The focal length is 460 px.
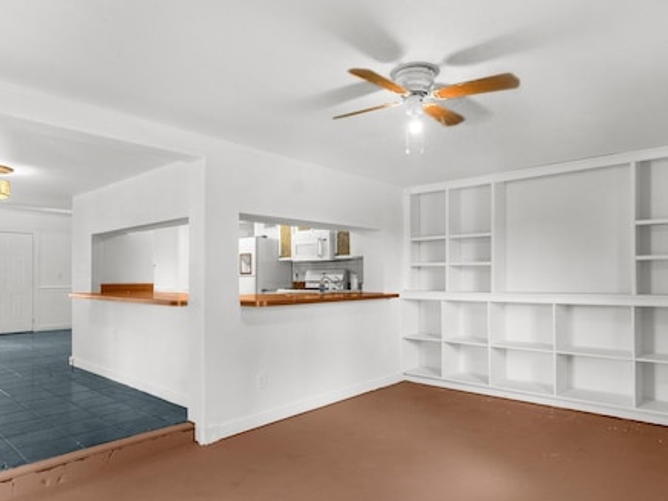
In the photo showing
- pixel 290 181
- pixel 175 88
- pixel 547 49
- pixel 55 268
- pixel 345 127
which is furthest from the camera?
pixel 55 268

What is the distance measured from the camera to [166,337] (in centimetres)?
448

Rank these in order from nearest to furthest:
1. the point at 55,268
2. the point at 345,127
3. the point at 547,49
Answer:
1. the point at 547,49
2. the point at 345,127
3. the point at 55,268

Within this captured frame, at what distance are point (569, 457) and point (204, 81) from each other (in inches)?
133

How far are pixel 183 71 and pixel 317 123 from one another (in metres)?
1.07

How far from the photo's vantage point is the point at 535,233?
4.78 m

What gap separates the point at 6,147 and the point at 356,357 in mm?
3659

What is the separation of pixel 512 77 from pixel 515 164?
8.73 feet

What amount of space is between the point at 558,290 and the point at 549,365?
2.54ft

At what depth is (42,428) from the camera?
3.59 meters

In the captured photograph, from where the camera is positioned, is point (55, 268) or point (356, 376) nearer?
point (356, 376)

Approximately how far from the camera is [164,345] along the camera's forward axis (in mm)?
4506

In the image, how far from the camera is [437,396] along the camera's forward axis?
476cm

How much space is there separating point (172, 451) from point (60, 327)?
7407 mm

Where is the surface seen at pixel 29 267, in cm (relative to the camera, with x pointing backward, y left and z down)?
(-900, 581, 33)

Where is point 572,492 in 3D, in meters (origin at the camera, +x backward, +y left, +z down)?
(-2.62, -1.39, 1.41)

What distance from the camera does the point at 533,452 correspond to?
127 inches

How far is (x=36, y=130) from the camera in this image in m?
2.92

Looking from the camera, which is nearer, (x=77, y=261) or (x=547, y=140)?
(x=547, y=140)

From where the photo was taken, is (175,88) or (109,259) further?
(109,259)

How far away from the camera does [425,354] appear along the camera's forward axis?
220 inches

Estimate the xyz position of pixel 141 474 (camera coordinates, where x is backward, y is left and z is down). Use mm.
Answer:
(-2965, 1231, 1438)

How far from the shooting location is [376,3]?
186 cm
